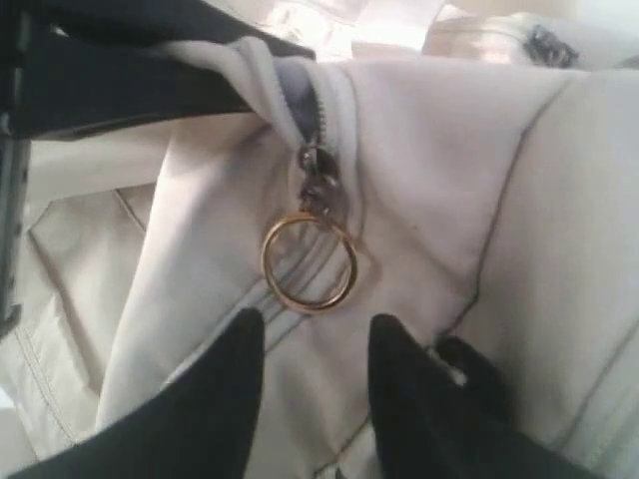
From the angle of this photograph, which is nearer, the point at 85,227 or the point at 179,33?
the point at 179,33

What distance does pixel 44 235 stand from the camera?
0.35 m

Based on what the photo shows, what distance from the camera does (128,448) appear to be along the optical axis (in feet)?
0.21

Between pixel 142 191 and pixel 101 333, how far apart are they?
93mm

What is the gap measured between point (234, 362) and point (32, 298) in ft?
0.99

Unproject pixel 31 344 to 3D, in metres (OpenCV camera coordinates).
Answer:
(-0.185, 0.080, 0.321)

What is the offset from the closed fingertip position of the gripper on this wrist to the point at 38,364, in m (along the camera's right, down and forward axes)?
(-0.175, 0.059, 0.192)

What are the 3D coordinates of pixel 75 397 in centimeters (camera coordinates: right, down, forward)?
(-13.9, 10.2, 28.5)

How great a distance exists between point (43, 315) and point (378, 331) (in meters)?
0.29

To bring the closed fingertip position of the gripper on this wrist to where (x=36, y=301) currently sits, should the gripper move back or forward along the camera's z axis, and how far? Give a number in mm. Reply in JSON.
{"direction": "forward", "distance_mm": 210}

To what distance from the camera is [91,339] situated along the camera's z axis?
0.988 feet

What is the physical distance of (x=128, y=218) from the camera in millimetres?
325

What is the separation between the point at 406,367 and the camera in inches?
3.56

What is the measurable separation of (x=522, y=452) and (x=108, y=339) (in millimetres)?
279

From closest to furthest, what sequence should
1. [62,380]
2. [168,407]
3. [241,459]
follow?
1. [168,407]
2. [241,459]
3. [62,380]

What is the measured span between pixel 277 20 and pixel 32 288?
0.24 metres

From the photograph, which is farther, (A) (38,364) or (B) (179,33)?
(A) (38,364)

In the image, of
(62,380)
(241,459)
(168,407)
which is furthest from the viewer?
(62,380)

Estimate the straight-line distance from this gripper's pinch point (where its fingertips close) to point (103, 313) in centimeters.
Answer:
22.9

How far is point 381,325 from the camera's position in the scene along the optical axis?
10.9cm

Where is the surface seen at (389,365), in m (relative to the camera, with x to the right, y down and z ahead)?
(0.014, 0.028, 0.095)

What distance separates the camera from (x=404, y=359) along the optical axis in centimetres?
9.3

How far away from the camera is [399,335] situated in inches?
4.11

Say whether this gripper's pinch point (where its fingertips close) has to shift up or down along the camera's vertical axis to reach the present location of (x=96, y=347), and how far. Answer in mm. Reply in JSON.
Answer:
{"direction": "down", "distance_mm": 45}

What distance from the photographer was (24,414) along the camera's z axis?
1.103 ft

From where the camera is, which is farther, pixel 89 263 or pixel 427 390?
pixel 89 263
